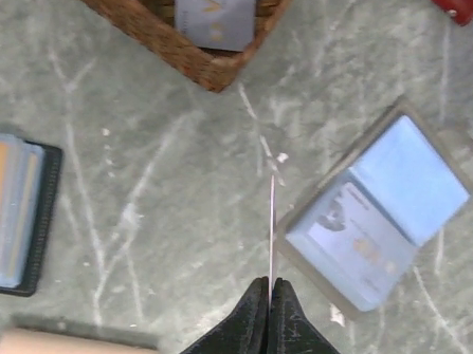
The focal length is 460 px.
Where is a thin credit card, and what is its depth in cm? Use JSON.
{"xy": [351, 231], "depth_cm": 35.9}
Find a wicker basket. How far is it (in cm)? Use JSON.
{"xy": [143, 12], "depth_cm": 24.0}
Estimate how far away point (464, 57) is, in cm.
37.9
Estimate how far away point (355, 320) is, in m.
0.39
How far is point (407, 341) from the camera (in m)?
0.41
